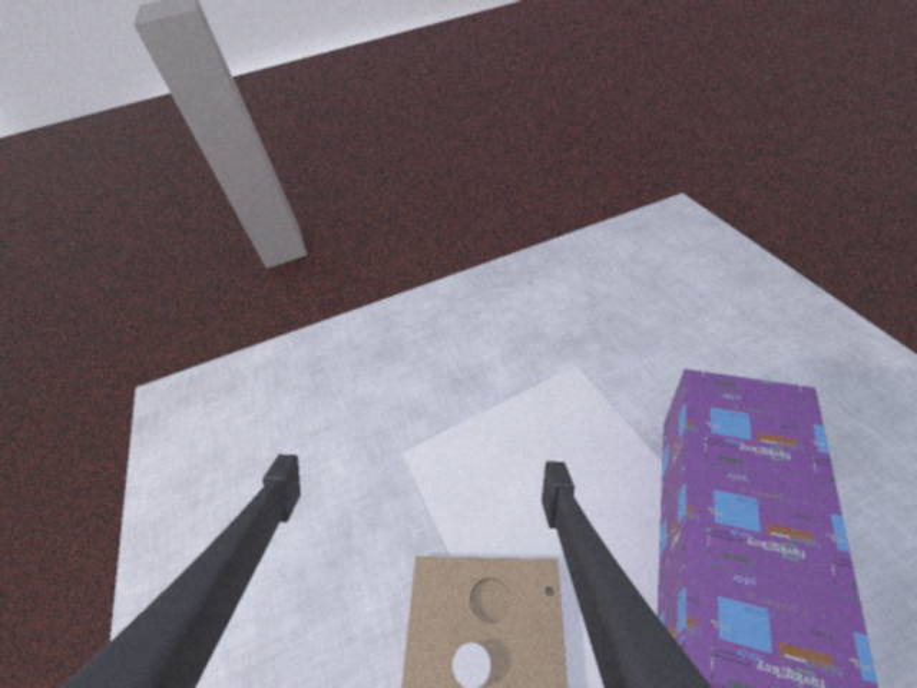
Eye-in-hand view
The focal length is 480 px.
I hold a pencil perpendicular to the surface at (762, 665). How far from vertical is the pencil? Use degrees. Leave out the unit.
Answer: 0
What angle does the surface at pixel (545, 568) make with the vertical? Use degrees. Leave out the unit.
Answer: 90
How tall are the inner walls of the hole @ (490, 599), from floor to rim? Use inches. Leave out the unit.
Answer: 0.3
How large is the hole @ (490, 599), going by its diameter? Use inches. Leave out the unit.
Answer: 1.3
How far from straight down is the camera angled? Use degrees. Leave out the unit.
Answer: 42
